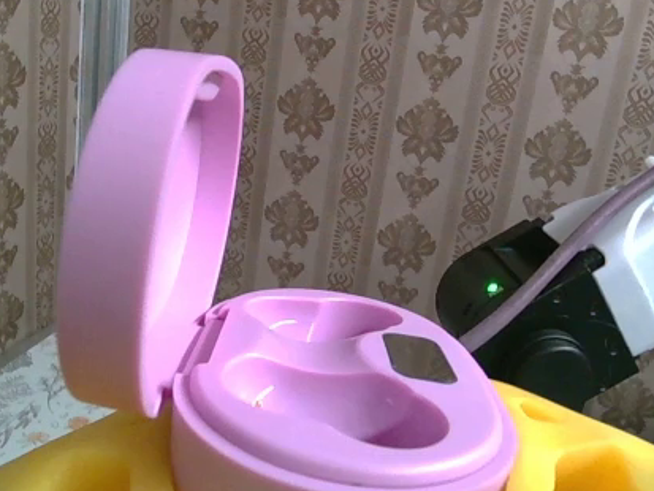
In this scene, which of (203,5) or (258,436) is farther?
(203,5)

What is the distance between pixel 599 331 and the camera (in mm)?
260

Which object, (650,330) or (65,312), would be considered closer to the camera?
(65,312)

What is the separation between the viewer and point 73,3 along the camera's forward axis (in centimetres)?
68.1

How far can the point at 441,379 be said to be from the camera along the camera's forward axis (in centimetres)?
7.7

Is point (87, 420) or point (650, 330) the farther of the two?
point (87, 420)

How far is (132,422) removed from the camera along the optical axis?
0.251 ft

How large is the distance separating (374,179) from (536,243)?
42.8 centimetres

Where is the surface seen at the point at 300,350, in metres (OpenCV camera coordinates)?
(-0.004, 0.014, 0.082)

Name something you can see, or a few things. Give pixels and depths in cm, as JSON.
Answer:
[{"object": "charging case", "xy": [344, 441], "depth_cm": 5.9}]

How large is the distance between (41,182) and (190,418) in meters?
0.721

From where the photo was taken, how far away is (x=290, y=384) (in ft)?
0.249

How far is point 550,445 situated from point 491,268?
0.734ft

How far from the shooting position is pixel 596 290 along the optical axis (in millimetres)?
254

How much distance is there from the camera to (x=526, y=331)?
0.257 m

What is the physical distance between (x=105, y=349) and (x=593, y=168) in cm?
66.9

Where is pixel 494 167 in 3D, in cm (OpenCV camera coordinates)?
(18.4, -8.7, 67.3)

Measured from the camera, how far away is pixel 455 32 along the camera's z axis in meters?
0.642
